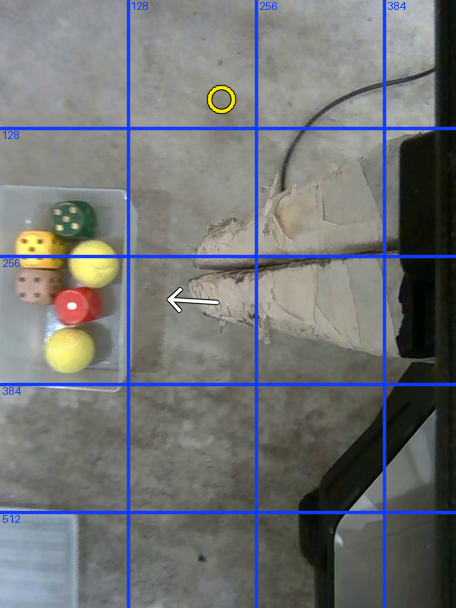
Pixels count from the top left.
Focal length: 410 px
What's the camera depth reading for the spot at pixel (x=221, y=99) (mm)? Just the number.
592
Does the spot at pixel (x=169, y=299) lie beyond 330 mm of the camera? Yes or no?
yes
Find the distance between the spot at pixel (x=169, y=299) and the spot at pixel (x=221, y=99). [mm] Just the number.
303
